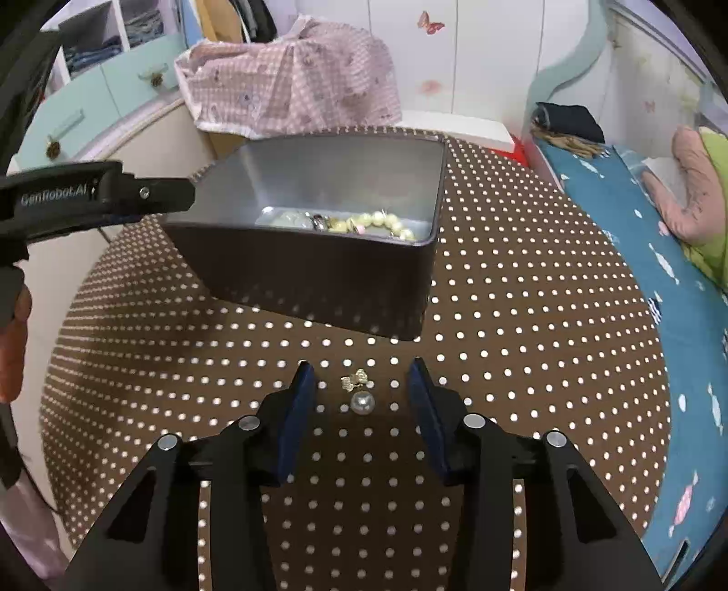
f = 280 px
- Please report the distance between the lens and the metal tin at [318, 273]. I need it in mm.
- 119 mm
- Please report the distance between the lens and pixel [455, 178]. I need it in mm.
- 231 mm
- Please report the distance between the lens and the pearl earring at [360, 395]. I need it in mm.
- 132 mm
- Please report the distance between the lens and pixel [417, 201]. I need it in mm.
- 180 mm
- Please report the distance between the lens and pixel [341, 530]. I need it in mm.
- 95 mm
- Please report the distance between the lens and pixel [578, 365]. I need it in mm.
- 123 mm
